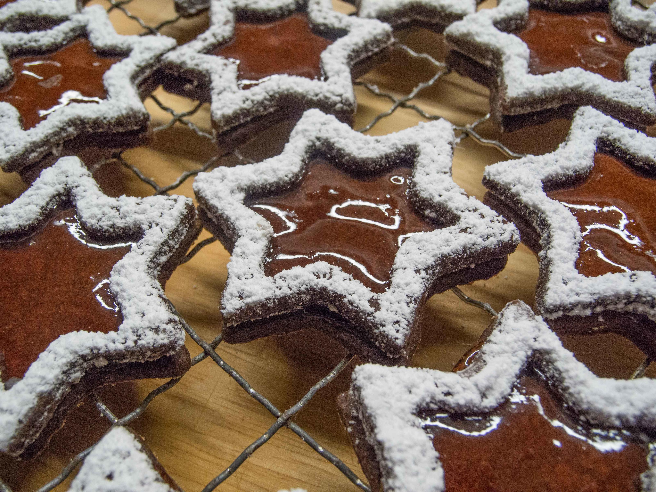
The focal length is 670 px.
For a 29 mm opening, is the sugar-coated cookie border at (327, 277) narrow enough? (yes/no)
no
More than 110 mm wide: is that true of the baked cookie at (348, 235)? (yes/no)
no
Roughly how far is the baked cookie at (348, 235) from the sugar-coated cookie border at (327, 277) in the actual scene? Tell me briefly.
approx 10 mm
